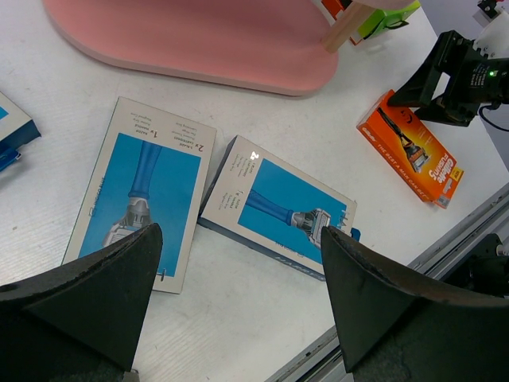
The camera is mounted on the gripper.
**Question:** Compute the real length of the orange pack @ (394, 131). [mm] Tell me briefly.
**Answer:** Approximately 202 millimetres.

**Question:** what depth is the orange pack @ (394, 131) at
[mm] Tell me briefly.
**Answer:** Looks like 503 millimetres.

